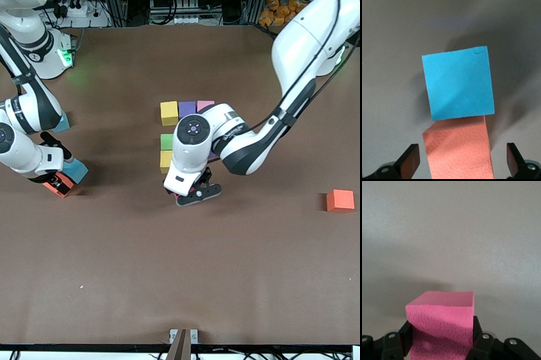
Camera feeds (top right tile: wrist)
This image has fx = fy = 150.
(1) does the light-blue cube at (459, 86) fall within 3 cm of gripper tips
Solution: no
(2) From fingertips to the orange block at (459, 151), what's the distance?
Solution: approx. 29 mm
